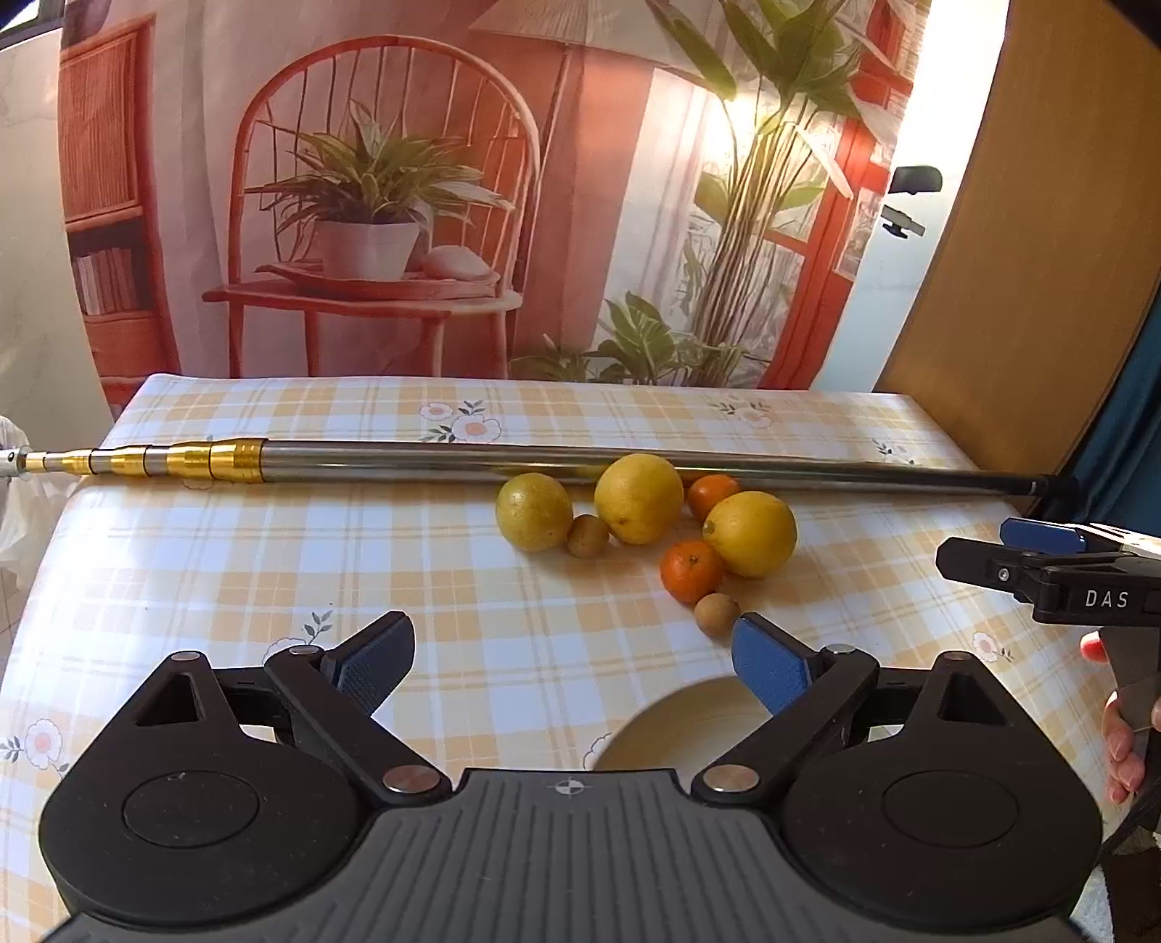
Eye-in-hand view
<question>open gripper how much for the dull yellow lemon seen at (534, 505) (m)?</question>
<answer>roughly 0.04 meters</answer>
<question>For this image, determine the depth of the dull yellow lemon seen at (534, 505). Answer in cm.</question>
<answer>roughly 31 centimeters</answer>
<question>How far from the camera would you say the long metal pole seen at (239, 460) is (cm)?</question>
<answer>roughly 31 centimeters</answer>
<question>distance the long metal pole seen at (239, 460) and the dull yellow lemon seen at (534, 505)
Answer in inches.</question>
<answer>roughly 8 inches</answer>
